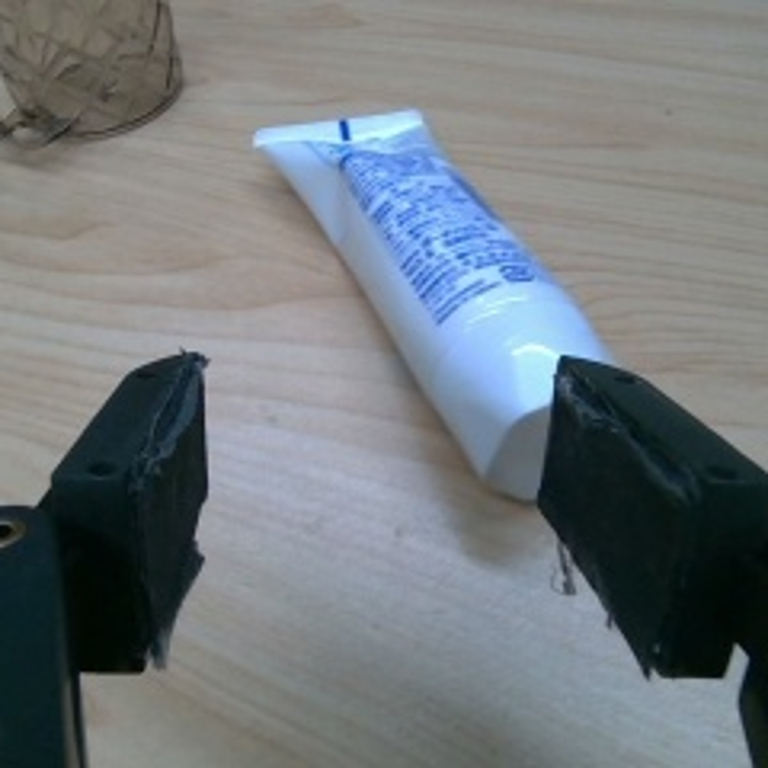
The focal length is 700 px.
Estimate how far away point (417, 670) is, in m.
0.143
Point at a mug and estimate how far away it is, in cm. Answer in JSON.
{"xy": [81, 52], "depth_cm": 25.2}
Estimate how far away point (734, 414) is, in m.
0.171
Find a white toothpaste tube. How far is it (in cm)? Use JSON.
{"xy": [481, 318], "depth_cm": 14.8}
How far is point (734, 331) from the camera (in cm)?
18.6
